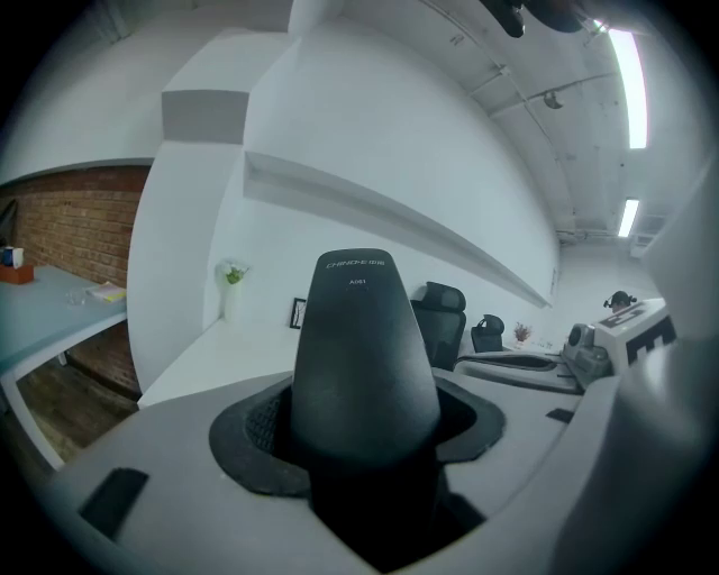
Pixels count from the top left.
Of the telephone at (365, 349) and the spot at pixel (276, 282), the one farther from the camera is the spot at pixel (276, 282).
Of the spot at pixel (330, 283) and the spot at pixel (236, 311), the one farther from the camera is the spot at pixel (236, 311).
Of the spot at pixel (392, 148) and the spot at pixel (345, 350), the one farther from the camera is the spot at pixel (392, 148).
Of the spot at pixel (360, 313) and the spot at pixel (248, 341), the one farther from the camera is the spot at pixel (248, 341).
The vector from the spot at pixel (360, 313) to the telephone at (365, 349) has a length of 2.1 centimeters.
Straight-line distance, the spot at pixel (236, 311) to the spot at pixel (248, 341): 19.5 centimeters.
